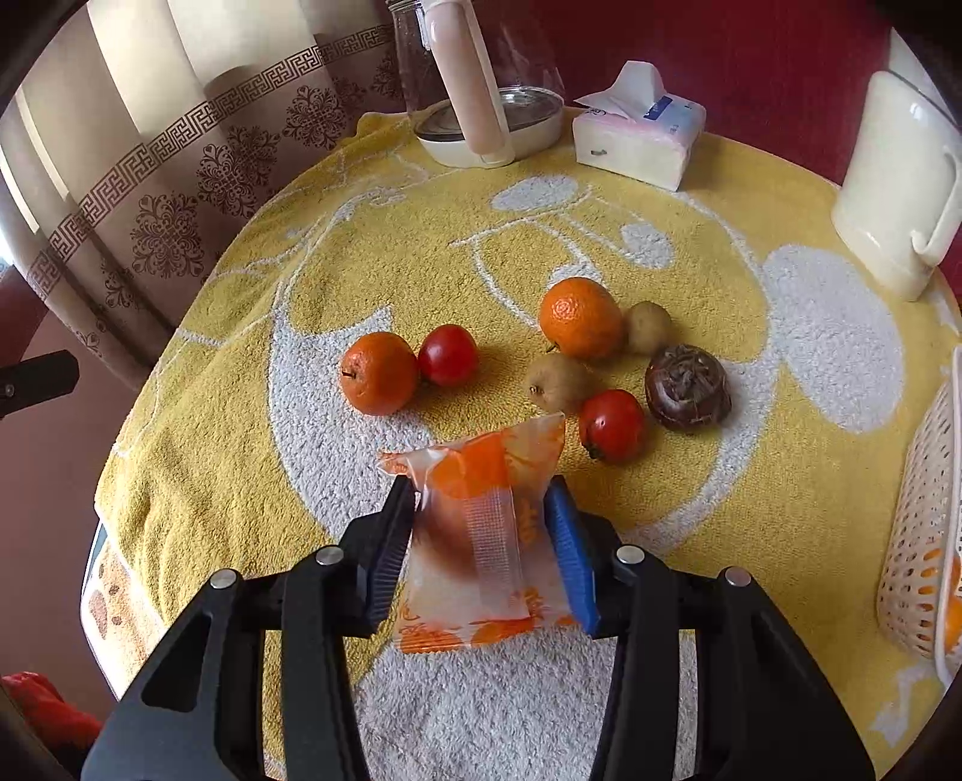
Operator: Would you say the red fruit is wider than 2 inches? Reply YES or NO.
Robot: NO
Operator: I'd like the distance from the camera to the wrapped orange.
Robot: roughly 4.2 inches
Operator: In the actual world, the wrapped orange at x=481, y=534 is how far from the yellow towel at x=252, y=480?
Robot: roughly 5.8 inches
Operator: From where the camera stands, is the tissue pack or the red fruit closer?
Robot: the red fruit
